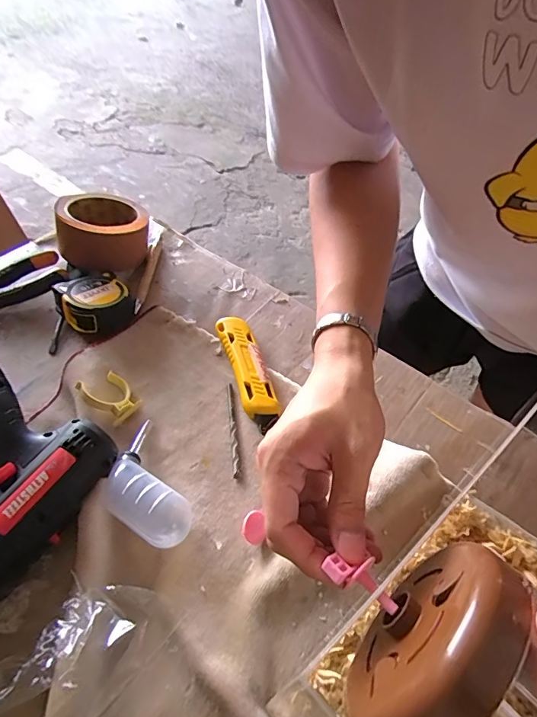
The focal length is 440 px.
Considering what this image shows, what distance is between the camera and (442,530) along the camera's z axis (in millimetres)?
333

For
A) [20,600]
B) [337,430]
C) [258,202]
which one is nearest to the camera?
[337,430]

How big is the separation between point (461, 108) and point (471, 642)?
0.252 meters

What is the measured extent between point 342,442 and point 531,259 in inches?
7.89

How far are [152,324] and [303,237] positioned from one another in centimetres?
153.5

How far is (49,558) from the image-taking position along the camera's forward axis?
0.304 metres

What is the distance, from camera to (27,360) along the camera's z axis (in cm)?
43.0

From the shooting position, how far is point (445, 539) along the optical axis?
329mm

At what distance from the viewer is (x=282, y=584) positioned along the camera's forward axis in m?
0.302

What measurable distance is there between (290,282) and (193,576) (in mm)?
1475

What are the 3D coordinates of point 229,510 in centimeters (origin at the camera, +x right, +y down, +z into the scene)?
(-3.1, 11.8, 34.6)

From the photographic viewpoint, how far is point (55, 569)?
11.90 inches

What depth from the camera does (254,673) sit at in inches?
10.63

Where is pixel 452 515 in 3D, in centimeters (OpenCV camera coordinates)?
(14.3, 12.2, 34.5)

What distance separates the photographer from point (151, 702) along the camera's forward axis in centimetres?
26.5

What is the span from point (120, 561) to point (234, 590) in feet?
0.273

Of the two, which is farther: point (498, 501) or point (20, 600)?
point (498, 501)

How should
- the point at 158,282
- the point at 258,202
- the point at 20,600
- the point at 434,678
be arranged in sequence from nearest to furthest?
1. the point at 434,678
2. the point at 20,600
3. the point at 158,282
4. the point at 258,202

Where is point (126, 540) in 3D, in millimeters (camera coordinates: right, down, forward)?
(-104, 133, 322)

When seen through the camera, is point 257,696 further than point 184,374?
No

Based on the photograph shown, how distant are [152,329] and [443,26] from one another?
35.2 cm

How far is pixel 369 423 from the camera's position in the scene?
0.263 metres
